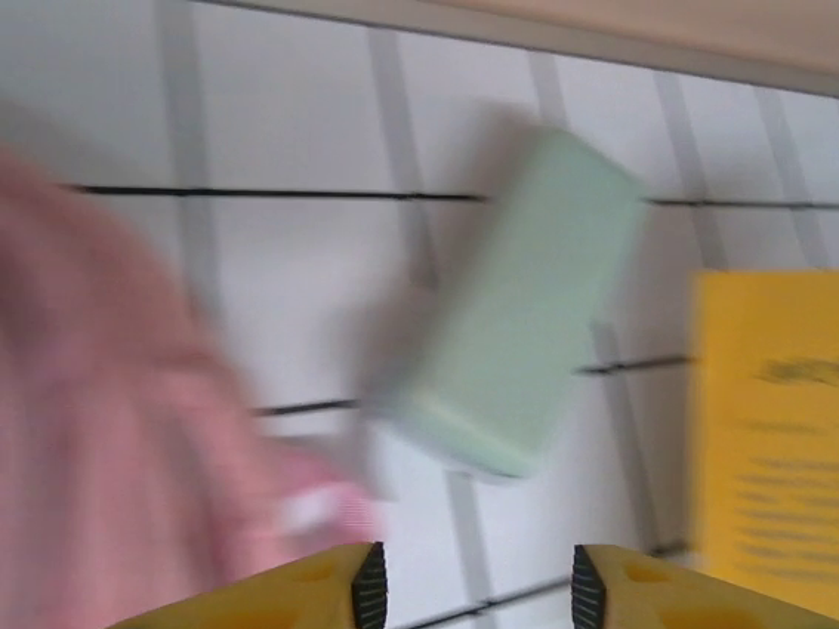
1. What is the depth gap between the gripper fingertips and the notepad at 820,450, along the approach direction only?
12.8 centimeters.
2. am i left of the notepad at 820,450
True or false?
True.
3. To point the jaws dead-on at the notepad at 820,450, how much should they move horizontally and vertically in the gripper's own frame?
Right 14.1 centimeters and down 6.7 centimeters.
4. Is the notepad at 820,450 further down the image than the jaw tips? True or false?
False.
